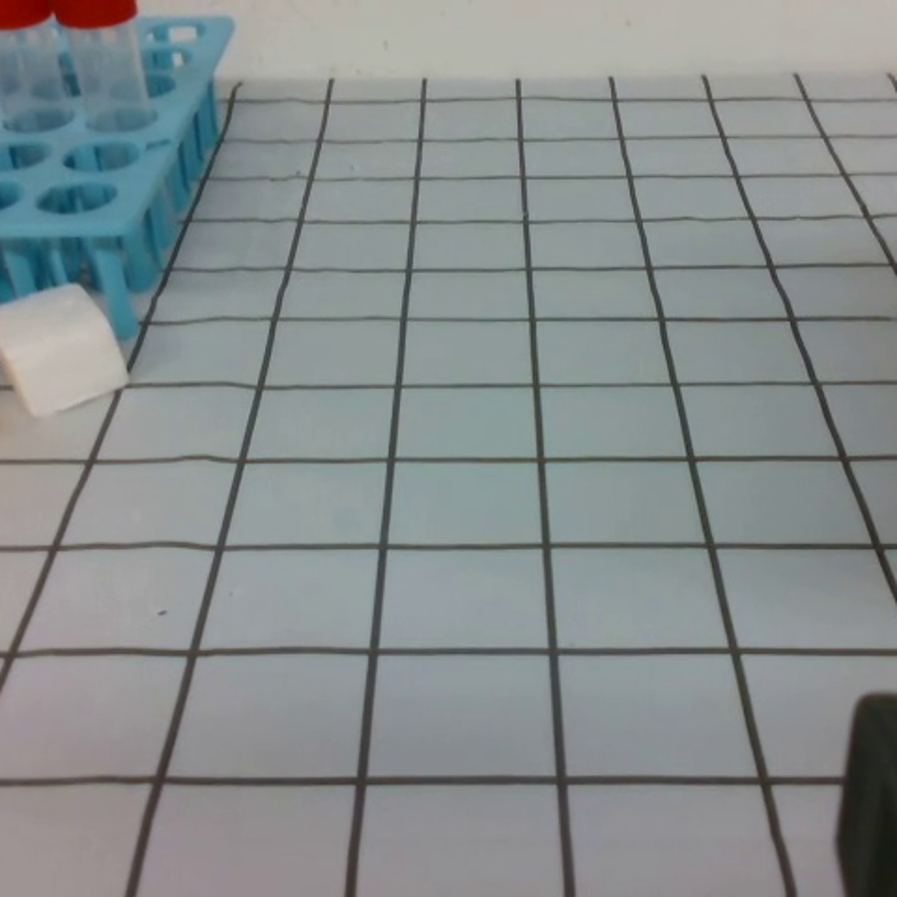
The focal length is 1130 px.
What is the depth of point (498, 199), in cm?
47.6
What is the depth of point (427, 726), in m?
0.282
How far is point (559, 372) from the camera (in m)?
0.390
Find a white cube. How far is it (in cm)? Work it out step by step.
Location: (56, 346)
Edge pixels: (36, 293), (77, 403)
Apparent size = √((77 − 36)² + (403 − 293)²) = 117 px
Real size ≈ 3.7 cm
Distance = focal length × real size / apparent size = 1130 × 3.7 / 117 = 35.7 cm
